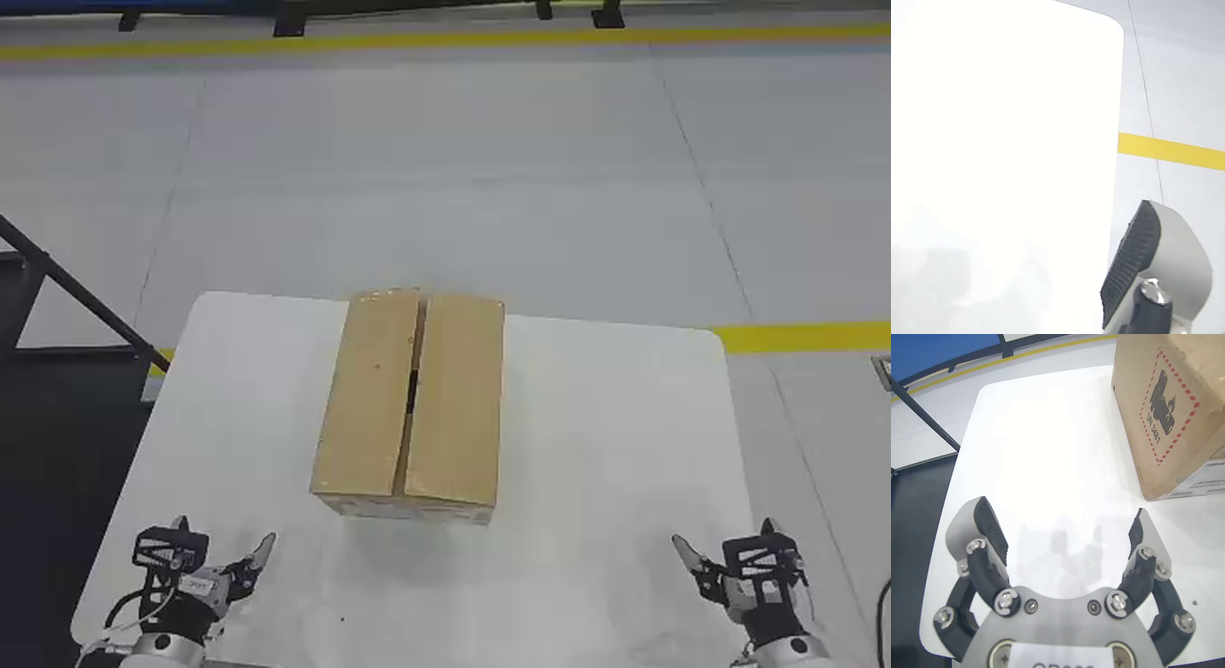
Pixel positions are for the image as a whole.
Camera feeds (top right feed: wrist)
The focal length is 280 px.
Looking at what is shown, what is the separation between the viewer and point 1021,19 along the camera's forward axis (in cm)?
36.8

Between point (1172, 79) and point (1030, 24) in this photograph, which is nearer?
point (1030, 24)

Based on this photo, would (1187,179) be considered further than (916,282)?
Yes

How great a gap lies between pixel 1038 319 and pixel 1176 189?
3.251 feet

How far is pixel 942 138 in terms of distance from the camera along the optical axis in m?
0.255

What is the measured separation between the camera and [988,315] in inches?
7.78

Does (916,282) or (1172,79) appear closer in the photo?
(916,282)

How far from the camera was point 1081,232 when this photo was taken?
25.4 cm

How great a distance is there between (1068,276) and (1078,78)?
8.97 inches

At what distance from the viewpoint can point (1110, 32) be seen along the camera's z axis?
1.323 ft

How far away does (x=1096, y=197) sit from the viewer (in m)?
0.275

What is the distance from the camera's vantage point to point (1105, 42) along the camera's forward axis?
1.279 feet

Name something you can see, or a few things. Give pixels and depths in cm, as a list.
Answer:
- table (965,119): 27.3 cm

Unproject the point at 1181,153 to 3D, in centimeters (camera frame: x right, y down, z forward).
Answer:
(47.9, -4.6, 119.6)

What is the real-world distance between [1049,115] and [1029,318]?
200 mm

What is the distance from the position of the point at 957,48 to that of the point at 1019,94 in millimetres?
95

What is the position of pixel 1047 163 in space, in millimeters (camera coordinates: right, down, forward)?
(-13, -2, 278)

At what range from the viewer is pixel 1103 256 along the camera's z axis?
0.249 m
